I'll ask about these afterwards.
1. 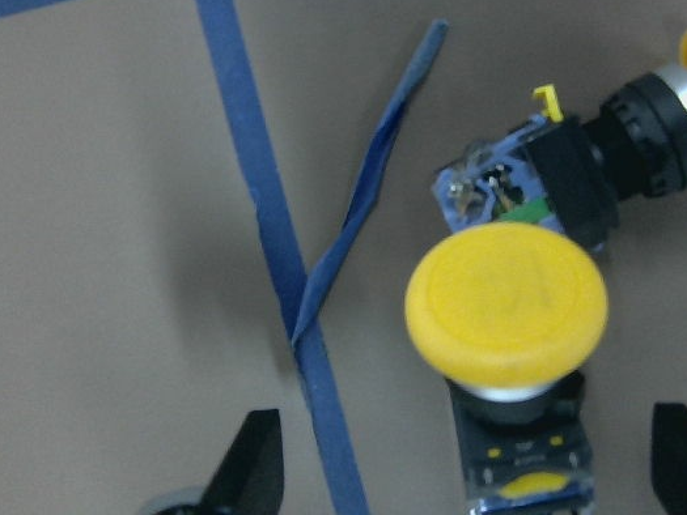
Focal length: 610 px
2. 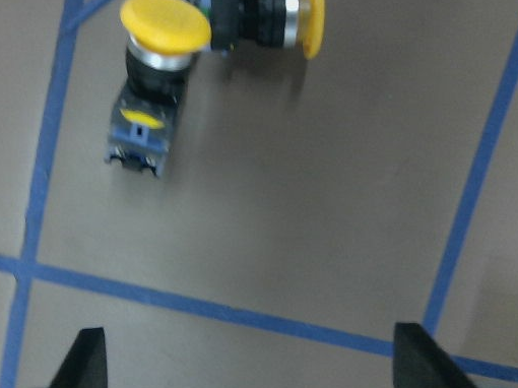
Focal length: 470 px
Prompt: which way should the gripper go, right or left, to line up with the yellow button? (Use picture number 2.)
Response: left

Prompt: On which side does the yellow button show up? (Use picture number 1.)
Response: right

